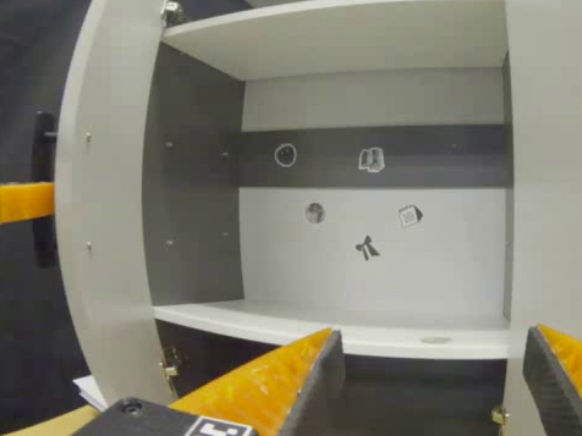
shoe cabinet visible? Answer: Yes.
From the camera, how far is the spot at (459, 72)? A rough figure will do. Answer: 53 centimetres.
